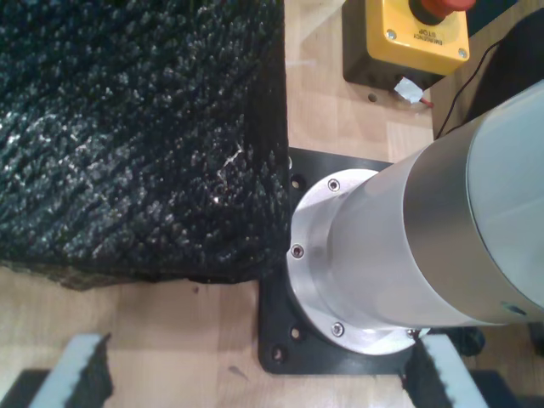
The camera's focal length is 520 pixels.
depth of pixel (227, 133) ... 235mm
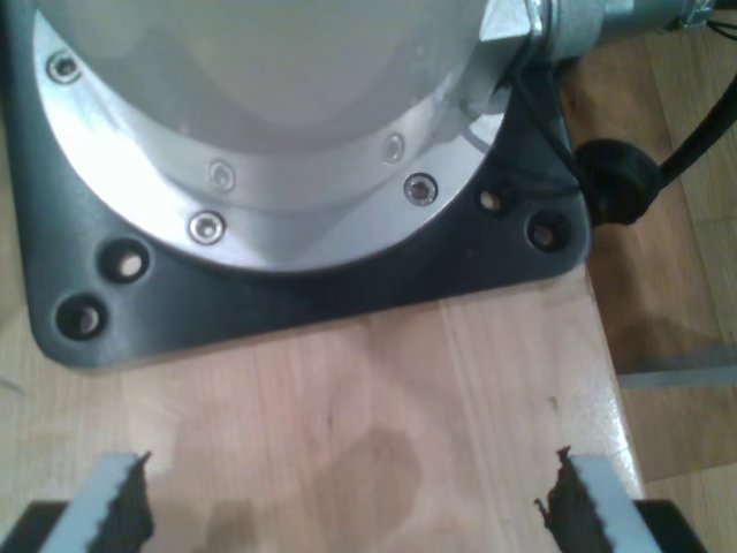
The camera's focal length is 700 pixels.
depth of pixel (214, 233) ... 171mm
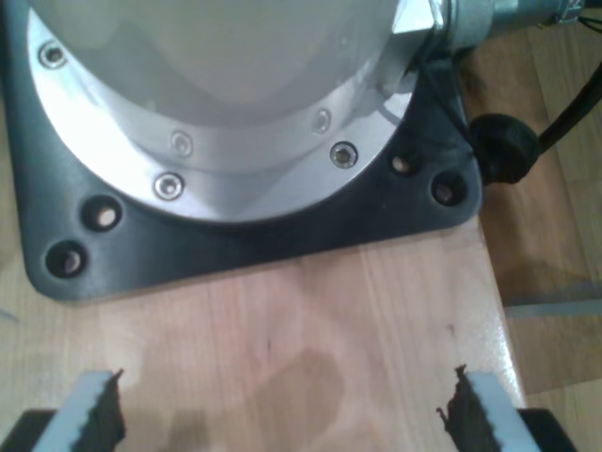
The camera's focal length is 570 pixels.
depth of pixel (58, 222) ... 176mm
